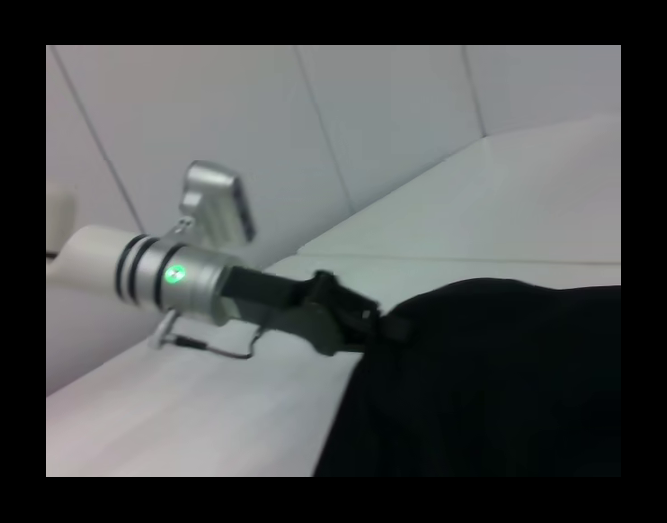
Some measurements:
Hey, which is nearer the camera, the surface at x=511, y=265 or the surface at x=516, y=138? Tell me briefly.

The surface at x=511, y=265 is closer to the camera.

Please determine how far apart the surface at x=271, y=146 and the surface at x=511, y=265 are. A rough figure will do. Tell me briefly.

~560 millimeters

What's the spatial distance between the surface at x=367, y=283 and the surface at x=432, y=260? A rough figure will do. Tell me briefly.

Around 88 millimeters.

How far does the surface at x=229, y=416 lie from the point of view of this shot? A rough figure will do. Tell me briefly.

It's 522 millimeters away.

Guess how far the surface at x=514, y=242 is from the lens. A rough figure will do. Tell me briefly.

Its depth is about 648 millimeters.

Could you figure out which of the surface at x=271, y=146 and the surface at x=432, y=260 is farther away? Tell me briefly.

Looks like the surface at x=271, y=146.

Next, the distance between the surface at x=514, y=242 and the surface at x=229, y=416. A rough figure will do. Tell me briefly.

Looks like 378 millimeters.

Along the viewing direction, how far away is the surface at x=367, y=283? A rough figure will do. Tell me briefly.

Looks like 705 millimeters.

